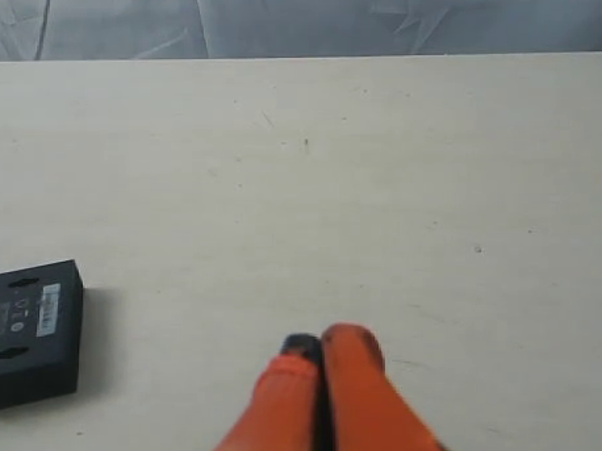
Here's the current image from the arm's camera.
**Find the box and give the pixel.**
20,334

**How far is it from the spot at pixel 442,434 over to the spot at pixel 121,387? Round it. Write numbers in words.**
sixteen centimetres

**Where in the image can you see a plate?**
plate not found

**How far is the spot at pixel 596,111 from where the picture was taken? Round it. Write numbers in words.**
fifty-four centimetres

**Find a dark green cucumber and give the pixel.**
no dark green cucumber in view

